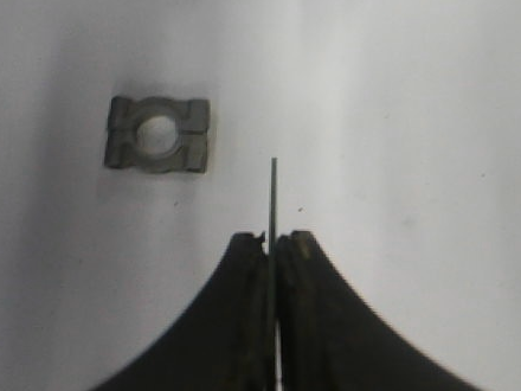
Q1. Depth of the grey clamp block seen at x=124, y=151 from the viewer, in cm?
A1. about 30.3cm

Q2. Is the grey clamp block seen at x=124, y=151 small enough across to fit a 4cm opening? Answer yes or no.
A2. no

